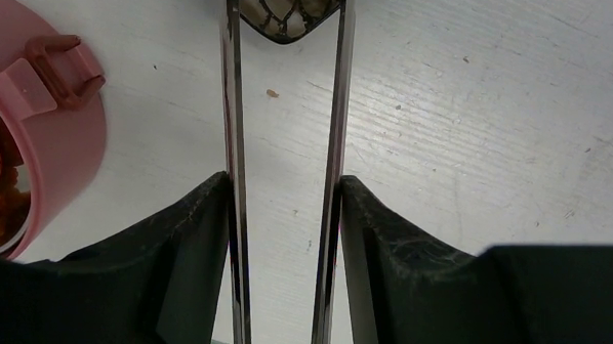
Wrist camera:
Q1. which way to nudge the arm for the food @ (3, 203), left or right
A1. left

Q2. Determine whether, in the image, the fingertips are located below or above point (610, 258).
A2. above

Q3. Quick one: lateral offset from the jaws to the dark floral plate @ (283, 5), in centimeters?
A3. left: 0.3 cm

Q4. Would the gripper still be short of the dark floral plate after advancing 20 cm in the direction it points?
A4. nope

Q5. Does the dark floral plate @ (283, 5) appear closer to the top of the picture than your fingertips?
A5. yep

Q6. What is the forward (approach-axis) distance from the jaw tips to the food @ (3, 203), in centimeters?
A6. about 3.7 cm

